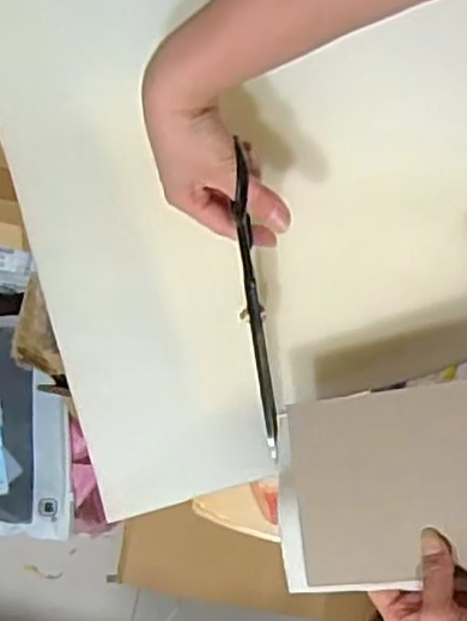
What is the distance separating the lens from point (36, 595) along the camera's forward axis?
1.232 meters

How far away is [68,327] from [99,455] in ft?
0.384

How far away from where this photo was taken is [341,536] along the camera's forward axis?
0.551 metres

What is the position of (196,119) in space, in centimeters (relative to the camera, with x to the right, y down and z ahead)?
(-2.6, -12.2, 54.3)

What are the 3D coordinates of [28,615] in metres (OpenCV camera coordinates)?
(-0.352, 0.522, 1.220)

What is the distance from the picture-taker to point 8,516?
975 millimetres

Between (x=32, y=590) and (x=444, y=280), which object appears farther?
(x=32, y=590)

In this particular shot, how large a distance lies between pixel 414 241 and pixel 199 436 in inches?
9.38

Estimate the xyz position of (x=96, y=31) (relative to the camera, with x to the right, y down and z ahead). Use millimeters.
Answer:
(-112, -215, 656)

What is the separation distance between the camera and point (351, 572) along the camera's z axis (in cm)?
54.2

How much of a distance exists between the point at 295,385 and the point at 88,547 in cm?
78.4

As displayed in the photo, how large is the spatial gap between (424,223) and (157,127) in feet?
0.813

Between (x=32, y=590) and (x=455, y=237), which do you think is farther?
(x=32, y=590)

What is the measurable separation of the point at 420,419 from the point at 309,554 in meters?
0.125

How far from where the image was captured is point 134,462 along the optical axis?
2.070 feet

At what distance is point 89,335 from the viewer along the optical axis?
667 millimetres

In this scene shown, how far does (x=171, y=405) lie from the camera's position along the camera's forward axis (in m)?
0.650

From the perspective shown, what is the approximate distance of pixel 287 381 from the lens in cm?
63.3

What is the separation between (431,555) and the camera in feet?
1.692

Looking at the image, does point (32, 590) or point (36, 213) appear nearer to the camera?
point (36, 213)

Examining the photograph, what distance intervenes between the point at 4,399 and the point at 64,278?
415 millimetres
